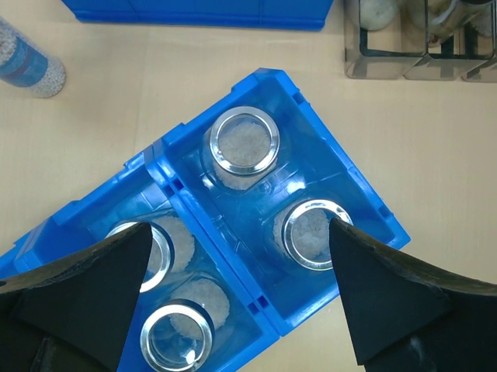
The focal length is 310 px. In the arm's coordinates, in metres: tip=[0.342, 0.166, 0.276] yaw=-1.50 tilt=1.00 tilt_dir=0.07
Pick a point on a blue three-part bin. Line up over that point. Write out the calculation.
Blue three-part bin: at (237, 212)
Spot straight below the gripper: (247, 228)
Error right in the image ≈ -0.013 m
Error up in the image ≈ 0.020 m
Image right, in the arm's axes = (cos(yaw), sin(yaw)) = (cos(-1.50), sin(-1.50)) = (0.071, -0.997)
Image up, in the arm's axes = (-sin(yaw), cos(yaw)) = (0.997, 0.071)
Move = error right · image right + error up · image up = -0.013 · (0.071, -0.997) + 0.020 · (0.997, 0.071) = (0.019, 0.014) m
New position = tip + move = (0.342, 0.166) + (0.019, 0.014) = (0.361, 0.180) m
Distance to move = √(0.019² + 0.014²) = 0.024 m
Lined up to begin with (within 0.02 m)? 0.024 ≥ 0.02, so no
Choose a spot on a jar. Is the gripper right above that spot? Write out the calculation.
Jar: at (242, 139)
Spot straight below the gripper: (247, 228)
Error right in the image ≈ -0.001 m
Error up in the image ≈ 0.084 m
Image right, in the arm's axes = (cos(yaw), sin(yaw)) = (cos(-1.50), sin(-1.50)) = (0.071, -0.997)
Image up, in the arm's axes = (-sin(yaw), cos(yaw)) = (0.997, 0.071)
Move = error right · image right + error up · image up = -0.001 · (0.071, -0.997) + 0.084 · (0.997, 0.071) = (0.084, 0.007) m
New position = tip + move = (0.342, 0.166) + (0.084, 0.007) = (0.426, 0.173) m
Distance to move = √(0.084² + 0.007²) = 0.084 m
Lined up (within 0.02 m)? 0.084 ≥ 0.02, so no
